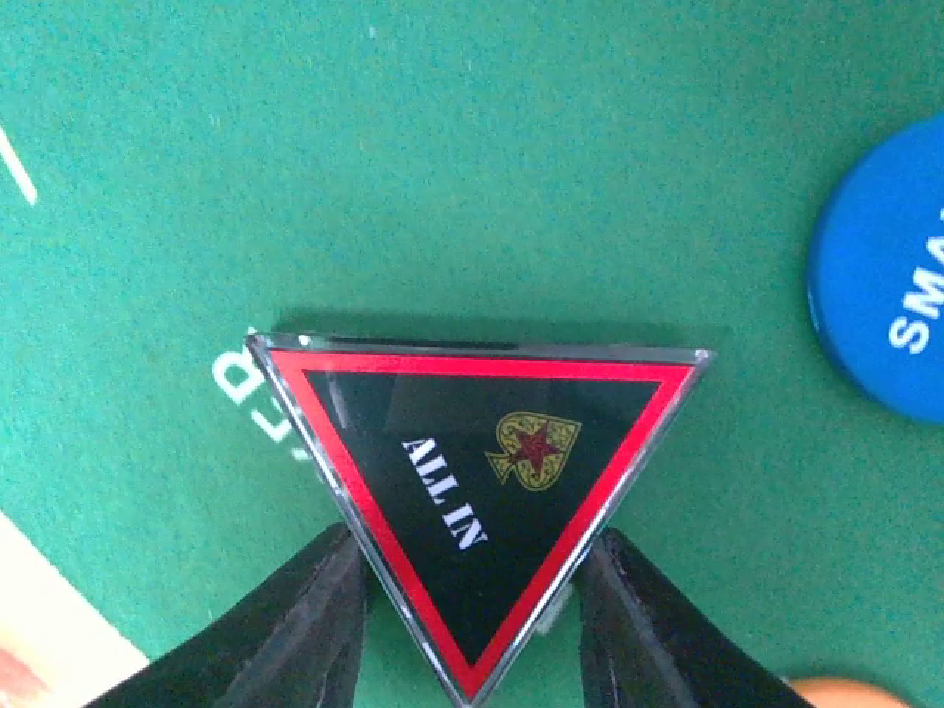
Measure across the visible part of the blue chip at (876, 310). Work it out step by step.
Physical span ~ 3.9 cm
Edges: (876, 149), (876, 398)
Span in pixels = 398 - 149 = 249 px
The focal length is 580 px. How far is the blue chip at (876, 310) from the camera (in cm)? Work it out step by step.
Distance = focal length * physical span / span in pixels = 580 * 3.9 / 249 = 9.1 cm
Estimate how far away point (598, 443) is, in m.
0.08
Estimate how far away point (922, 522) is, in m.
0.10
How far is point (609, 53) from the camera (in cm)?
8.9
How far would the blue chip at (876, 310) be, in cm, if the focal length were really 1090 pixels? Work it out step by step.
Distance = focal length * physical span / span in pixels = 1090 * 3.9 / 249 = 17.1 cm
